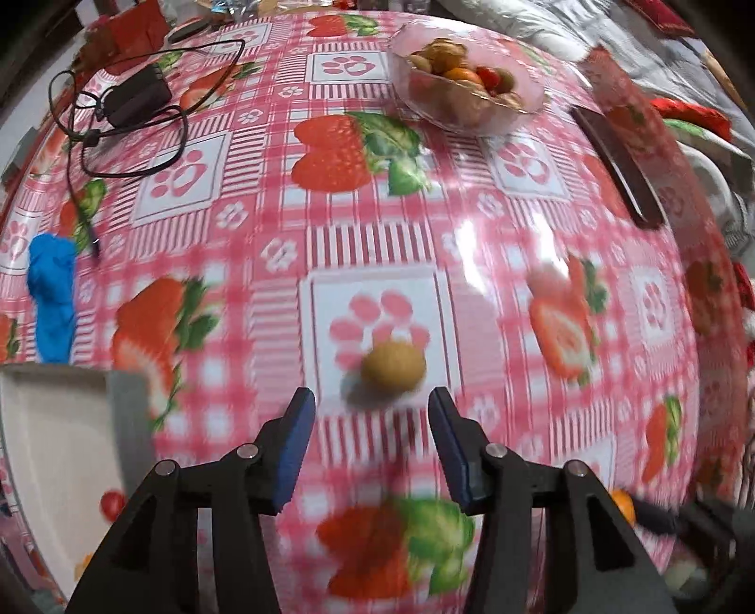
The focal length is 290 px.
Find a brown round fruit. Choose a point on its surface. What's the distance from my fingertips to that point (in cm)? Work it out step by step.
Where the fingertips would meet: pixel (370, 398), depth ≈ 13.1 cm
Brown round fruit: pixel (394, 367), depth ≈ 12.8 cm
Forward = object depth - fingertip depth = 12.8 - 13.1 = -0.3 cm
Right of the fingertips ≈ 1.1 cm
Down from the fingertips ≈ -1.5 cm
Straight-line distance = √(forward² + right² + down²) = √((-0.3)² + 1.1² + (-1.5)²) = 1.9 cm
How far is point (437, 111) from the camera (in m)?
0.161
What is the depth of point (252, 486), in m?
0.065
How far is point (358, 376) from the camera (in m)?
0.142
